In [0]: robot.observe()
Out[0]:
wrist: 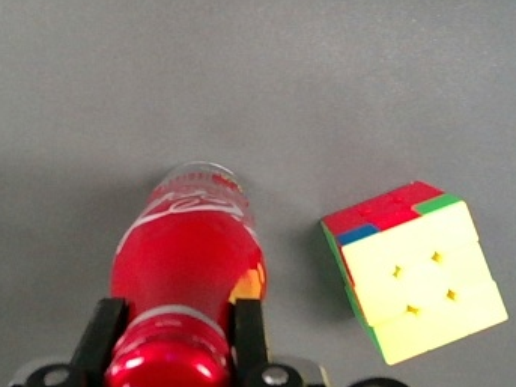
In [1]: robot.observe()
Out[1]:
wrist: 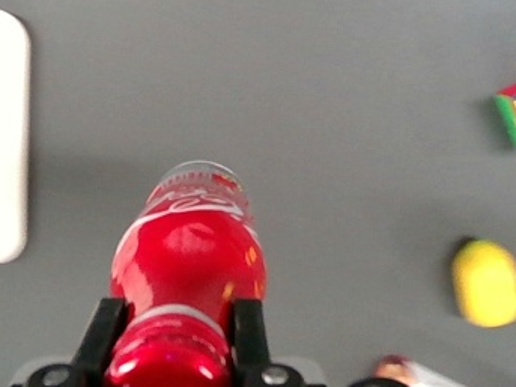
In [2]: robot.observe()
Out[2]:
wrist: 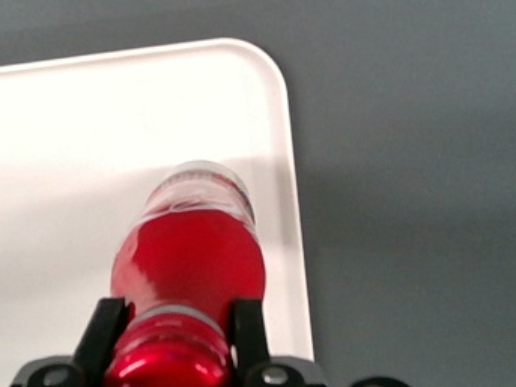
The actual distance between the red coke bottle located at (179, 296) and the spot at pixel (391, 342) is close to 26 cm.
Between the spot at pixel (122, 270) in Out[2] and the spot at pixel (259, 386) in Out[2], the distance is 8 cm.
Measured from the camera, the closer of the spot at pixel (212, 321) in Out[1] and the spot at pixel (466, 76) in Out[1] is the spot at pixel (212, 321) in Out[1].
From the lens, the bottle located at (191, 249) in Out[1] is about 17 cm away.
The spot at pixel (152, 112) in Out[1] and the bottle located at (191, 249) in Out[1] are 41 cm apart.
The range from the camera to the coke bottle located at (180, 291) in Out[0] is 15 cm.
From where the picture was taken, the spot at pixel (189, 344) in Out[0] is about 13 cm away.
